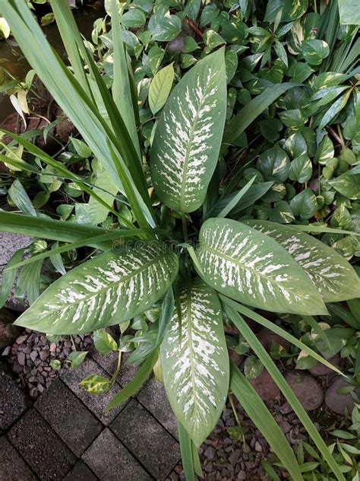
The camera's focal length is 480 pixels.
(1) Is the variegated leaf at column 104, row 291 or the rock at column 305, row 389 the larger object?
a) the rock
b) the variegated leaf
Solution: b
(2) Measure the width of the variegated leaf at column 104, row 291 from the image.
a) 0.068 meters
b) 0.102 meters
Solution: b
